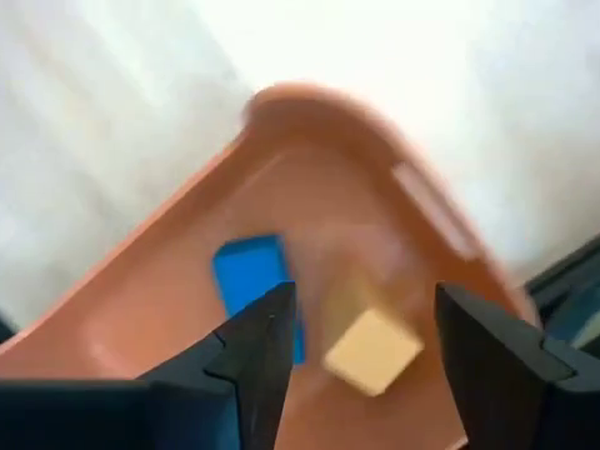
distance the blue block at (x=253, y=278) to the tan cube at (x=371, y=350): 2.5 in
sensor-to-orange tray at (x=150, y=300) distance: 8.9 in
point-to-point distance the orange tray at (x=150, y=300)–the spot at (x=224, y=334): 6.6 in
the spot at (x=276, y=401) camera depth: 3.3 in
the spot at (x=154, y=289)-the spot at (x=224, y=334) closer to camera: the spot at (x=224, y=334)
distance from camera to the blue block at (x=253, y=278): 7.6 in
